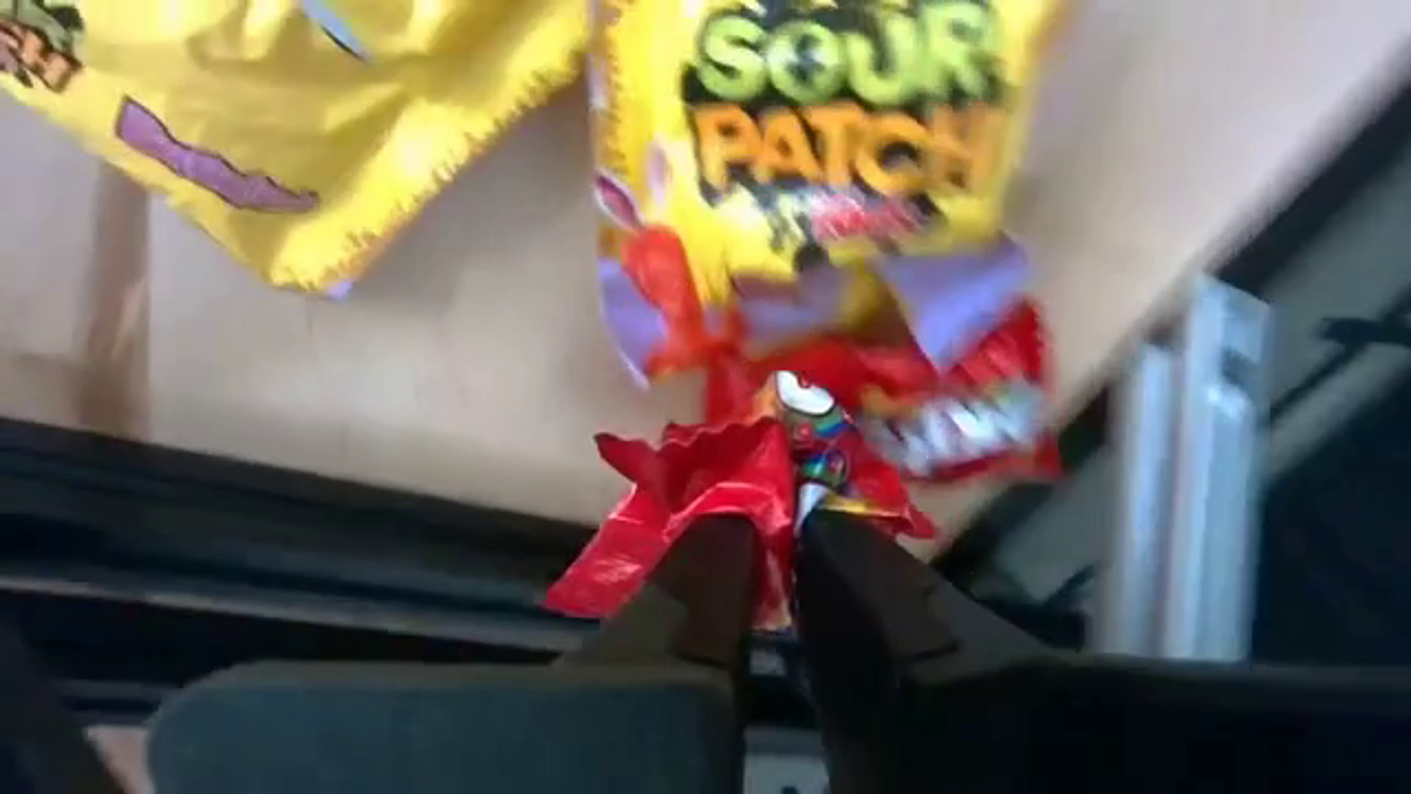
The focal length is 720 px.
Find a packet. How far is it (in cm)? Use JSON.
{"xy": [810, 124], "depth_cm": 9.0}
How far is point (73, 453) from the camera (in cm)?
13.1
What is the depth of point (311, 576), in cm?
14.6
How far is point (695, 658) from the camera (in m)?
0.06
